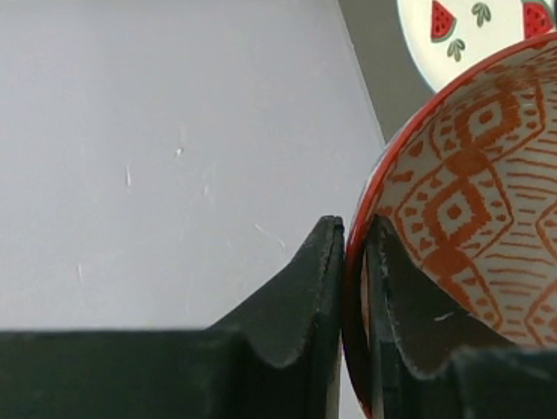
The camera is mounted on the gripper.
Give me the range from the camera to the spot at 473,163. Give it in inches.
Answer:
6 inches
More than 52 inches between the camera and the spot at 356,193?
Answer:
nope
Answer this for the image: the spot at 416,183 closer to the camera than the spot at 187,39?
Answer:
yep
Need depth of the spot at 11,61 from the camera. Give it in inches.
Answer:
25 inches
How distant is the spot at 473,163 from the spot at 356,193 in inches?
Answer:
20 inches
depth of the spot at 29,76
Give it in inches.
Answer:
25 inches
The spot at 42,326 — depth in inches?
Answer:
22 inches
